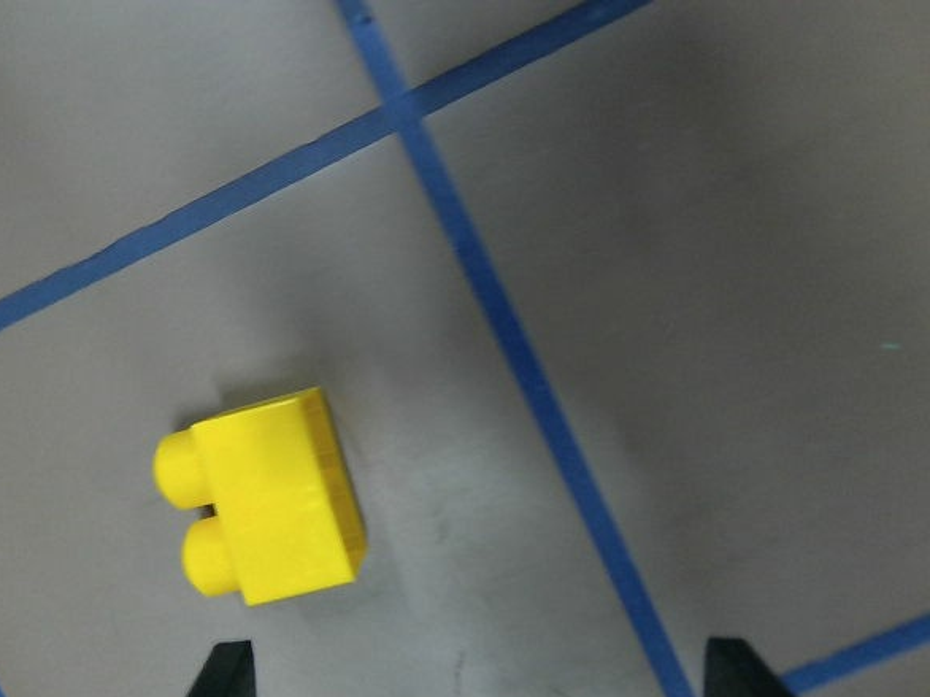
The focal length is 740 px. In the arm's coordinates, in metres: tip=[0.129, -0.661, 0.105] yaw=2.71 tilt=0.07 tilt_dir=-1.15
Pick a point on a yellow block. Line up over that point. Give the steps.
Yellow block: at (283, 535)
Where the gripper would land: (479, 523)
Offset right in the picture ≈ -0.064 m
Offset up in the picture ≈ 0.005 m
Picture right, in the arm's axes = (cos(yaw), sin(yaw)) = (cos(2.71), sin(2.71)) = (-0.908, 0.418)
Picture up, in the arm's axes = (-sin(yaw), cos(yaw)) = (-0.418, -0.908)
Move = offset right × picture right + offset up × picture up = -0.064 × (-0.908, 0.418) + 0.005 × (-0.418, -0.908) = (0.056, -0.031) m
Goal = tip + move = (0.129, -0.661) + (0.056, -0.031) = (0.185, -0.692) m
Distance to move = √(0.056² + (-0.031)²) = 0.064 m
Lined up before moving (within 0.02 m)? 0.064 ≥ 0.02, so no
